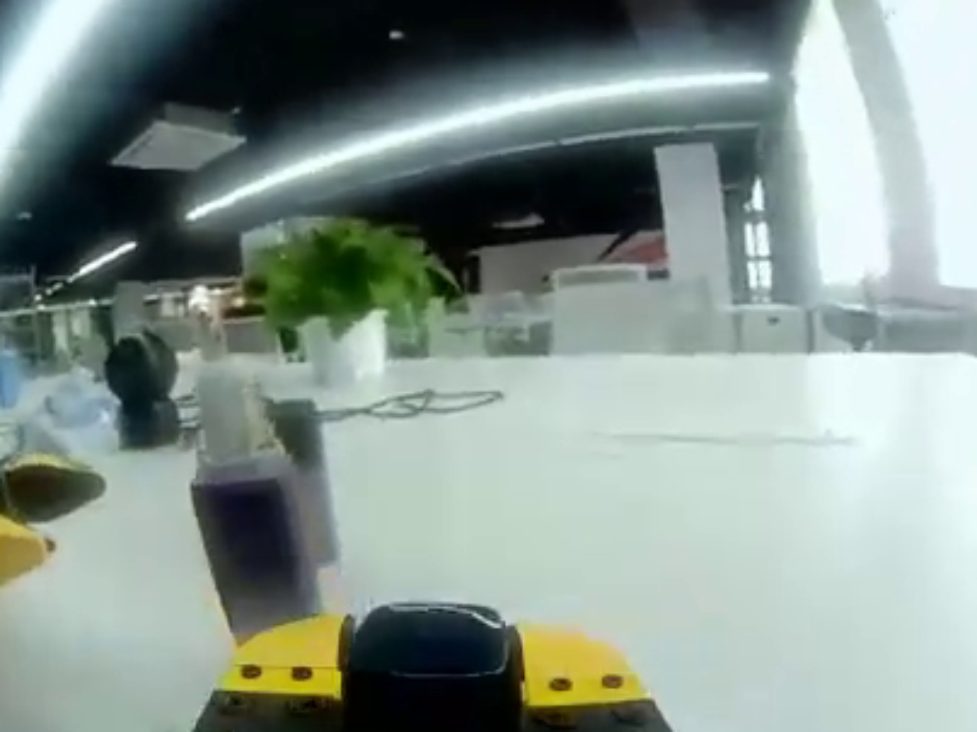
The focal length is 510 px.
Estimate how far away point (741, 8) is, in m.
2.221
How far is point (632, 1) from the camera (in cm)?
233.0
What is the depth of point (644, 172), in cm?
462.2
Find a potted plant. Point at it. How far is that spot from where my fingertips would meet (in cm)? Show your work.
Where the fingertips would meet: pixel (495, 588), depth ≈ 12.8 cm
Potted plant: pixel (344, 276), depth ≈ 83.8 cm
Ahead = object depth - fingertip depth = 83.8 - 12.8 = 71.0 cm
Right of the fingertips ≈ -19.3 cm
Down from the fingertips ≈ -22.9 cm
Distance = sqrt(ahead^2 + right^2 + down^2) = sqrt(71.0^2 + (-19.3)^2 + (-22.9)^2) = 77.1 cm
